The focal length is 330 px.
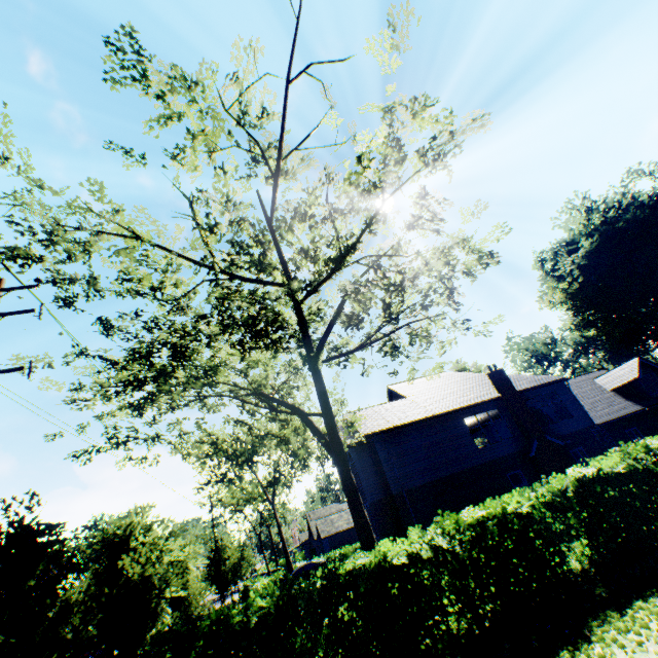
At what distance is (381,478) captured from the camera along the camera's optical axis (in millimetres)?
18984

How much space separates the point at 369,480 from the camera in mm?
18828

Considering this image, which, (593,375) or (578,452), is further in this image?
(593,375)

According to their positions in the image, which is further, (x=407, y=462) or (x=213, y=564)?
(x=213, y=564)

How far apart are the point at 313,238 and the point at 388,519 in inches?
630

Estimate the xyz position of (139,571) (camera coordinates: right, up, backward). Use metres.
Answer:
(-7.10, -9.06, -12.31)

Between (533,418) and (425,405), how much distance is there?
6.73m

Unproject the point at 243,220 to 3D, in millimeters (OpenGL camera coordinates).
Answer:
(-2136, 2699, -8188)

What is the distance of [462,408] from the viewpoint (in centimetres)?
2106

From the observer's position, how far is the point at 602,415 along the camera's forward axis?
2288 cm

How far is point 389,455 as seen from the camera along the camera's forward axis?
19.1 meters

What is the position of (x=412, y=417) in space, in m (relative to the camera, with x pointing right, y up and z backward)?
(5.27, -5.60, -20.70)

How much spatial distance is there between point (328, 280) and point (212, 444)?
7.45 meters

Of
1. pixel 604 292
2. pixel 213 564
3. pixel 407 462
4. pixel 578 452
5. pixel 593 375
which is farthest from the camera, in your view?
pixel 604 292

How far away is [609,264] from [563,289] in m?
12.9

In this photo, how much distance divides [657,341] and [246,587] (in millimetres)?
60420

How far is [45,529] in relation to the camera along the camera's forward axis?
7.93 m

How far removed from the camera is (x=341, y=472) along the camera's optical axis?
1062 centimetres

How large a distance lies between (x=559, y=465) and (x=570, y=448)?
6.93 ft

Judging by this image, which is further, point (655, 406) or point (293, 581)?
point (655, 406)

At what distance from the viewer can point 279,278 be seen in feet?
32.9

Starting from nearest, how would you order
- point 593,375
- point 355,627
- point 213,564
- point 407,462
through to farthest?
point 355,627 < point 407,462 < point 593,375 < point 213,564

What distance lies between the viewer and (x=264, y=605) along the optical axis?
24.7ft
